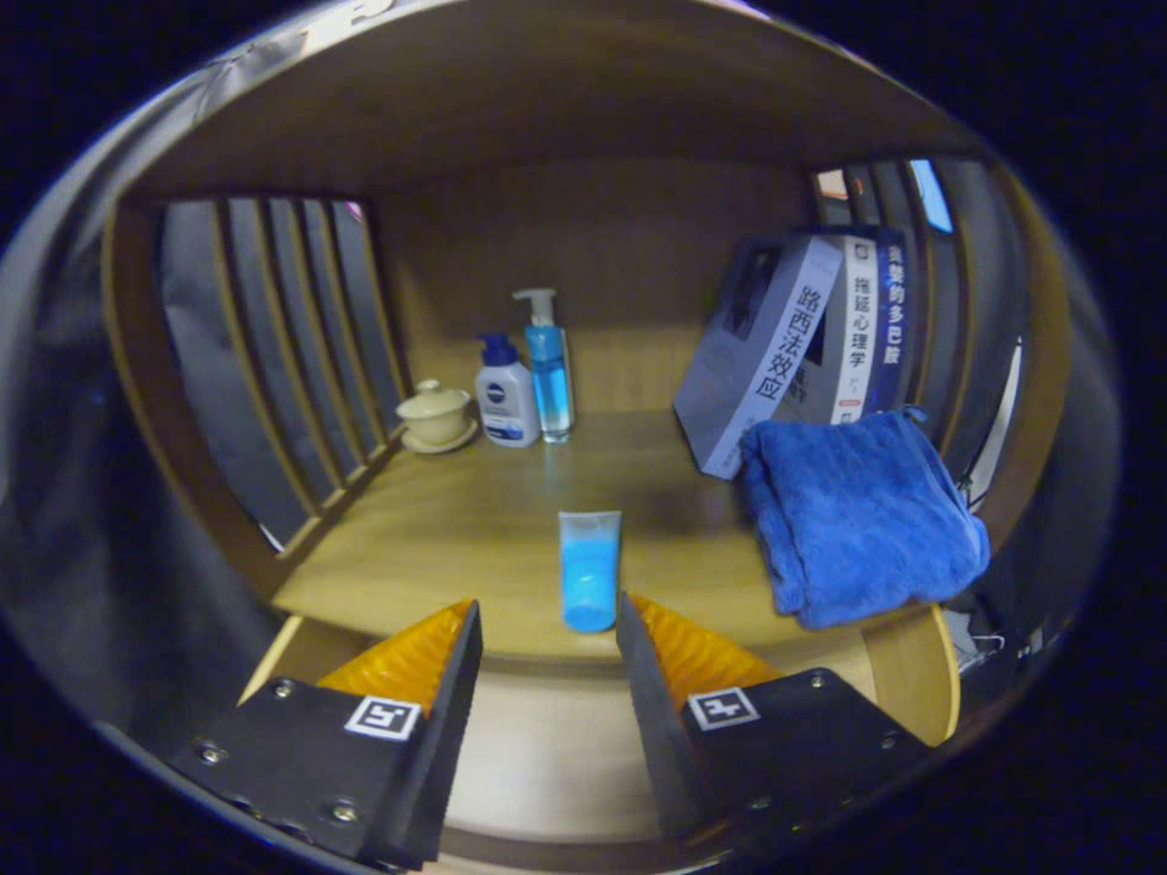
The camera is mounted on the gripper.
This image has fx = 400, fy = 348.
Before I do anything, I need to know how wide the small white bottle is.
(a) 213 millimeters
(b) 64 millimeters
(c) 116 millimeters
Answer: b
Which sits closer to the camera, the small white bottle or the blue towel, in this frame?
(a) the small white bottle
(b) the blue towel
Answer: b
